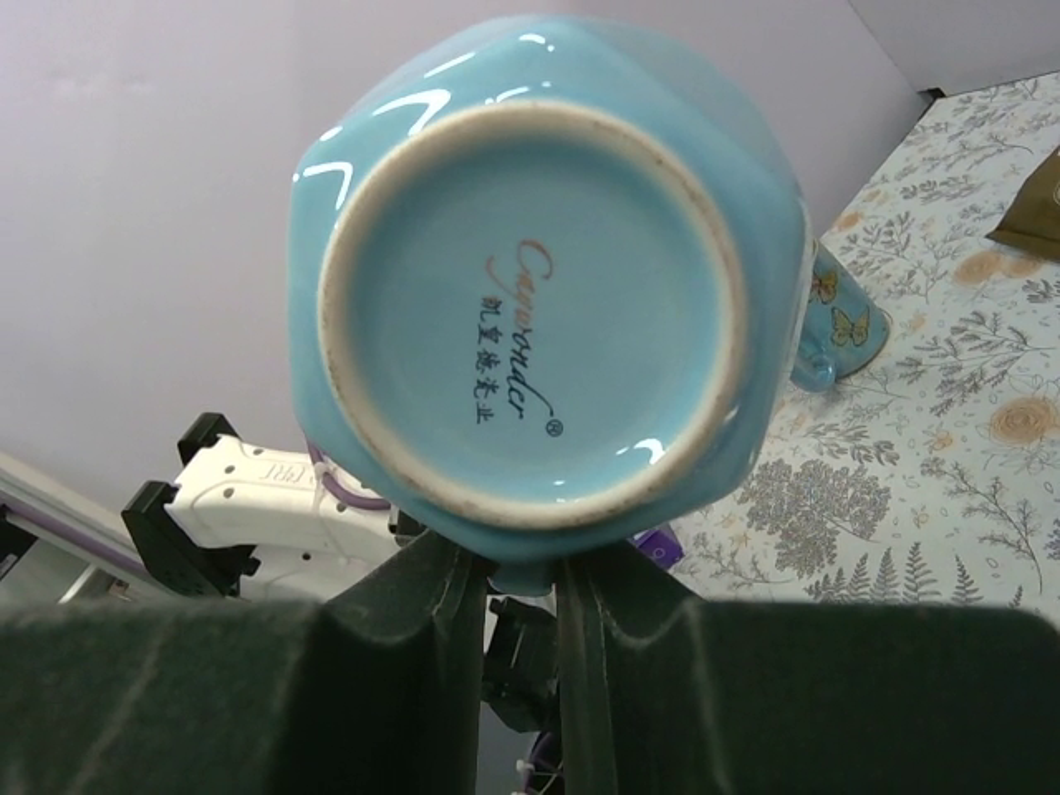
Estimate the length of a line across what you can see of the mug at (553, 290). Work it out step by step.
True size ≈ 5.6 cm
Edges: (289, 290), (807, 290)
Size in pixels = 807 - 289 = 518 px
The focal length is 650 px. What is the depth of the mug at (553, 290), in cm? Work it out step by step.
Depth = focal length * true size / size in pixels = 650 * 5.6 / 518 = 7.0 cm
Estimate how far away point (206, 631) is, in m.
0.03
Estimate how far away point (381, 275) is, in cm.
6.7
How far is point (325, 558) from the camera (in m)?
0.48
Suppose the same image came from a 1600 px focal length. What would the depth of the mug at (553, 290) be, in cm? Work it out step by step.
Depth = focal length * true size / size in pixels = 1600 * 5.6 / 518 = 17.3 cm
